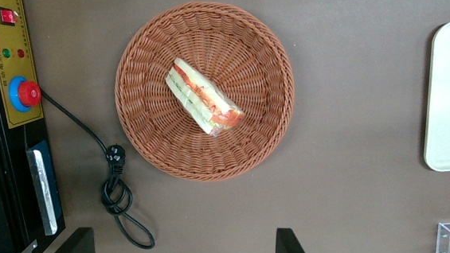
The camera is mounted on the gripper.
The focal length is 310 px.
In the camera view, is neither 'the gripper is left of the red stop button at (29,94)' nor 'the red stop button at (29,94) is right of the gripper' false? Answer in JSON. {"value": "no"}
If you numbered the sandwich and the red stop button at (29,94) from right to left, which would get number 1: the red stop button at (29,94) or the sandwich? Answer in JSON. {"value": "the sandwich"}
